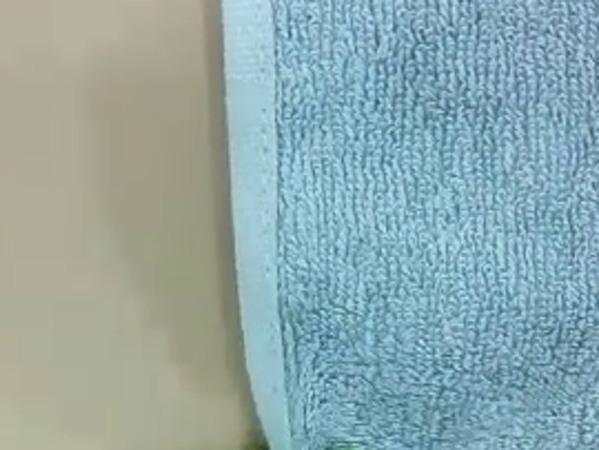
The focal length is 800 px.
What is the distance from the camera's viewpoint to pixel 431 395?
0.146m

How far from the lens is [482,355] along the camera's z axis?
144 mm

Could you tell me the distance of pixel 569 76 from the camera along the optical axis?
0.128 m

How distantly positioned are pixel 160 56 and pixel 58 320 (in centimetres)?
5.1

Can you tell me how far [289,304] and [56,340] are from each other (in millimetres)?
43

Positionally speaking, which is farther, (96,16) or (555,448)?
(555,448)

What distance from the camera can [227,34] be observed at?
125 millimetres

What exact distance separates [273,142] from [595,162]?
0.181 feet

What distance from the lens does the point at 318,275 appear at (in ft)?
0.453

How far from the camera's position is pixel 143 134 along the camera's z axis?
130mm

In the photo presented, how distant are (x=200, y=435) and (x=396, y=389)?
3.8cm

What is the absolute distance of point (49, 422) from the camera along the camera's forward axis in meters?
0.147

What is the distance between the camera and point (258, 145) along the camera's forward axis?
13.1 centimetres

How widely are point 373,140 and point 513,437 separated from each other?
0.065 m

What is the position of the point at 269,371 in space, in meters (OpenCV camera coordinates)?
(-0.005, 0.026, 0.144)

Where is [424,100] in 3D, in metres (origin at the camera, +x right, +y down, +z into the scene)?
(0.020, -0.020, 0.129)

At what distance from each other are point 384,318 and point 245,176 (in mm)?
35

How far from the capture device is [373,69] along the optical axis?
0.127 metres

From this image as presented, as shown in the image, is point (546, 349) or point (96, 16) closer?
point (96, 16)

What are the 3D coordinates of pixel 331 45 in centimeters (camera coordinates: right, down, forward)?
(0.5, -2.9, 12.6)
